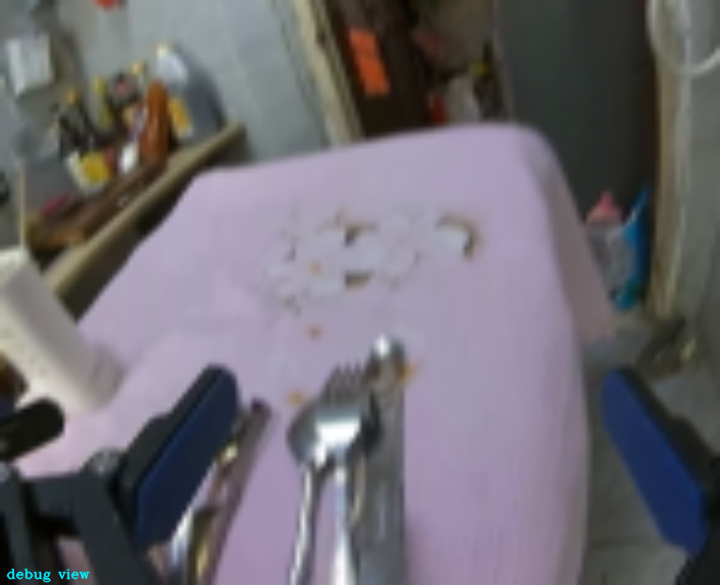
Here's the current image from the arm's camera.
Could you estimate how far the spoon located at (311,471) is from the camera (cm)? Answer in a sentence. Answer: In camera coordinates, the spoon located at (311,471) has a depth of 20.2 centimetres.
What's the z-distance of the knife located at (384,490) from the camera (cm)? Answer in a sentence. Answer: Relative to the camera, the knife located at (384,490) sits at a depth of 18.4 centimetres.
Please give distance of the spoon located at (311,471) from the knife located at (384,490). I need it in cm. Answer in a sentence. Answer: The knife located at (384,490) lies at a distance from the spoon located at (311,471) of about 4.0 centimetres.
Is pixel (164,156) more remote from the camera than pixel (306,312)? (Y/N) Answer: Y
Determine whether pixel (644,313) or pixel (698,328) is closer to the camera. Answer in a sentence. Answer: When pixel (644,313) and pixel (698,328) are compared by distance to the camera, the closer is pixel (698,328).
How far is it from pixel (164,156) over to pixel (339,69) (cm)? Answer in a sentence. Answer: The segment joining pixel (164,156) and pixel (339,69) has a length of 44.6 centimetres.
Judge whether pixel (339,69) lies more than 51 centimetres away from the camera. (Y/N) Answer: Y
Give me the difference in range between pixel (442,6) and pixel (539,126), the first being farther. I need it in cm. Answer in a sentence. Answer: Measured from the camera, pixel (442,6) sits behind pixel (539,126) by 59.8 centimetres.
